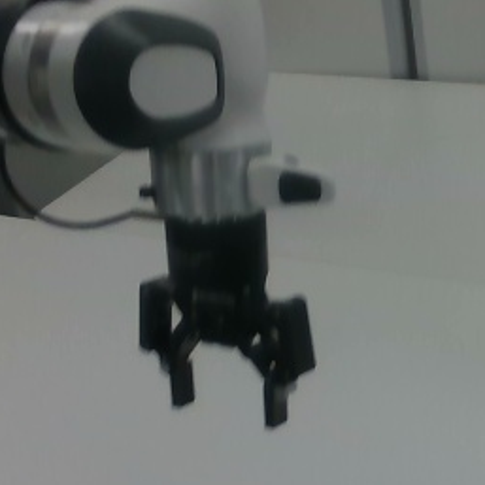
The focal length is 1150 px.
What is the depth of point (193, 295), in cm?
86.6
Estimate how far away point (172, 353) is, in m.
0.893
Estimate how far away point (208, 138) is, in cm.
78.6
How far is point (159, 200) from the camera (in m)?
0.818
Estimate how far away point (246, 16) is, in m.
0.778
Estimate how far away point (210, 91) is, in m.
0.748
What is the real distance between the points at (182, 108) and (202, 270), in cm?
13.4
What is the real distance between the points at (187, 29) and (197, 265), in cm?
17.1
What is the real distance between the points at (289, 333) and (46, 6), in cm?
27.3
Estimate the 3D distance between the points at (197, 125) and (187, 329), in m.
0.172
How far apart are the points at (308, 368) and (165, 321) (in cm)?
14.0
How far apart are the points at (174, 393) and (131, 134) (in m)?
0.254
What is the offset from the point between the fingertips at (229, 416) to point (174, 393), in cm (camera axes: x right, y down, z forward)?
-4.5, -1.7, 1.0
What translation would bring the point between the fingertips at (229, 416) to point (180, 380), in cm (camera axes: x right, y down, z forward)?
-4.0, -2.8, 1.1
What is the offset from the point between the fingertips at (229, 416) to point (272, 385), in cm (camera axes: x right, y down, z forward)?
3.8, -2.6, -4.2
